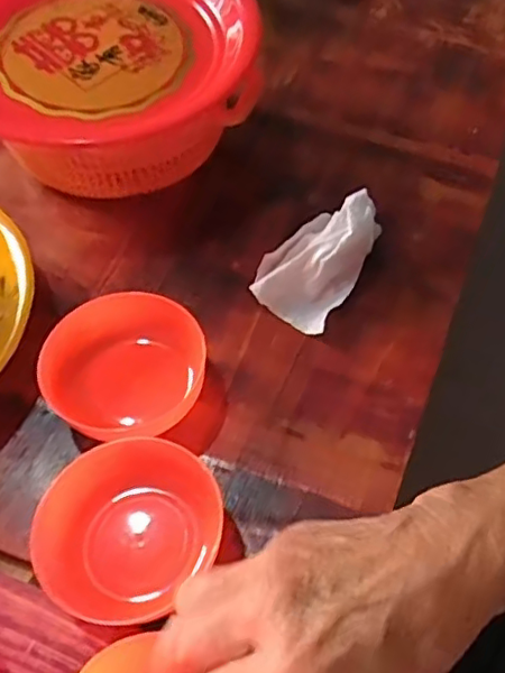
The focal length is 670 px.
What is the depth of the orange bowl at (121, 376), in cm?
44.7
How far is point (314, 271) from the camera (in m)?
0.48
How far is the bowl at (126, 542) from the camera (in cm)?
39.8
